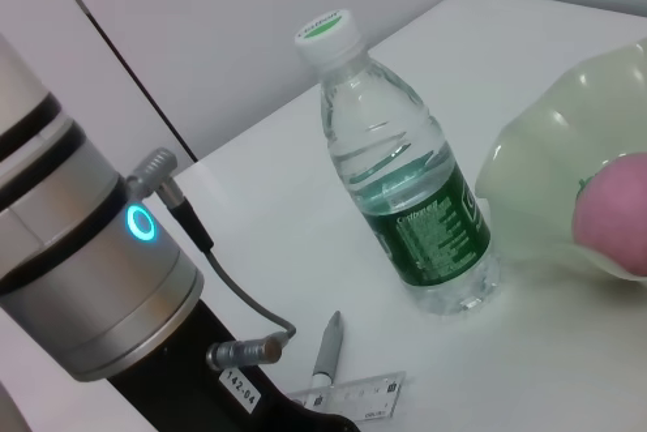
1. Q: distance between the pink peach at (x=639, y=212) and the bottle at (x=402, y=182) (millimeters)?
Roughly 118 mm.
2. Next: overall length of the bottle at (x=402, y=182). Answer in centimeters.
close to 17.9 cm
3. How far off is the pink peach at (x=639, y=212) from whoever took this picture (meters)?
The depth is 0.379 m.
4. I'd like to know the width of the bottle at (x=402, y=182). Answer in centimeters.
Somewhere near 5.9 cm.
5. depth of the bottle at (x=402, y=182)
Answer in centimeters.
Looks like 40.4 cm.
